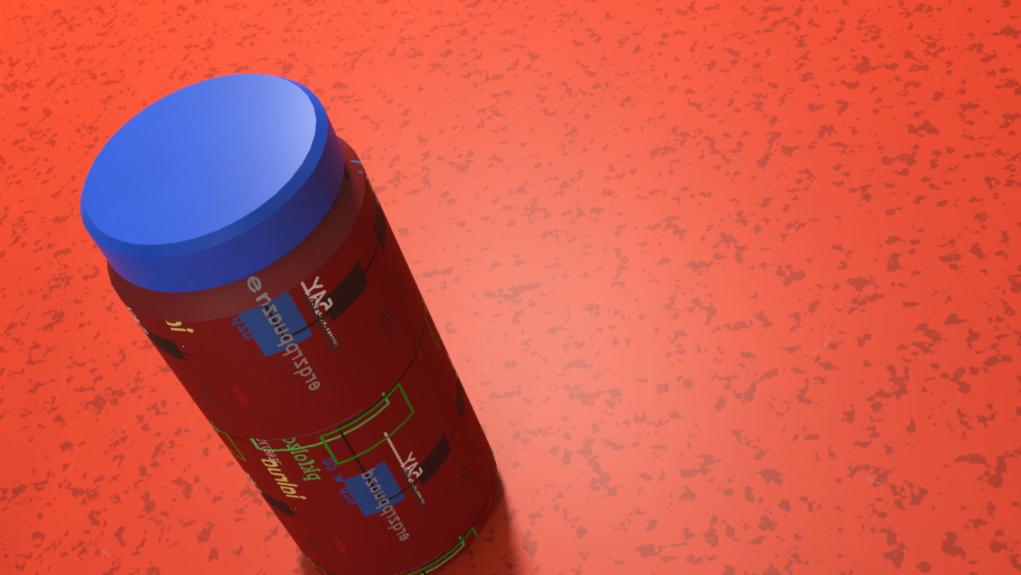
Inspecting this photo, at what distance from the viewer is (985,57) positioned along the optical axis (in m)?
0.455

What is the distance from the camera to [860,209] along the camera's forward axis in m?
0.422

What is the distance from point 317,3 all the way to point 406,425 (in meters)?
0.320

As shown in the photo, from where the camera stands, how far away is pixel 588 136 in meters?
0.481

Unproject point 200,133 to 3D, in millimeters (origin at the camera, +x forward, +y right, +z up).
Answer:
(289, -70, 35)

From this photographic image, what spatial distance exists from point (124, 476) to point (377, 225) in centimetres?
17.8

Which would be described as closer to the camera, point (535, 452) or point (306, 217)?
point (306, 217)

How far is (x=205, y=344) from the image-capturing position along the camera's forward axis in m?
0.283

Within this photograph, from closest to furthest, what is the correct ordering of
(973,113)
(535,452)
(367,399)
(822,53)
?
(367,399), (535,452), (973,113), (822,53)

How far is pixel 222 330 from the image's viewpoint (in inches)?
11.00

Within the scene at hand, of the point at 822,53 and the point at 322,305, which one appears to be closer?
the point at 322,305

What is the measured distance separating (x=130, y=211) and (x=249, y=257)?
0.097 feet

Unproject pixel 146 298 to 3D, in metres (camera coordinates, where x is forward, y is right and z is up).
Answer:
(0.283, -0.081, -0.003)

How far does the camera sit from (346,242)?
11.18 inches

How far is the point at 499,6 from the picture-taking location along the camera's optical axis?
55.1 centimetres

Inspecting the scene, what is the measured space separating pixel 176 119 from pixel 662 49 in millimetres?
256

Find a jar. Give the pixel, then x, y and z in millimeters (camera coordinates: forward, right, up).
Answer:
(294, 322), at (283, -48, -8)

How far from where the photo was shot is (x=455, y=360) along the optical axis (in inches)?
16.64
